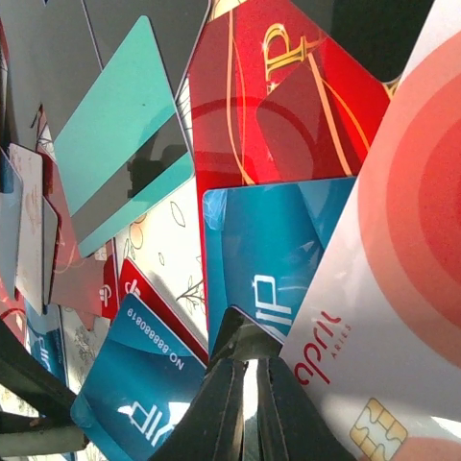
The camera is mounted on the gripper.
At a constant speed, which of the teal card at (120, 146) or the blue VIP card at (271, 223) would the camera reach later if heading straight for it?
the teal card

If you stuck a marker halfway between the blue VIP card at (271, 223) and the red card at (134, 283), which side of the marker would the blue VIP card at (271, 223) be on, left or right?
right

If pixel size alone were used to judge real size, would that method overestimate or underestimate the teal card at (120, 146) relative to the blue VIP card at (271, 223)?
underestimate

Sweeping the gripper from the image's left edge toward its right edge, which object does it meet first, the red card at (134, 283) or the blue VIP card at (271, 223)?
the red card

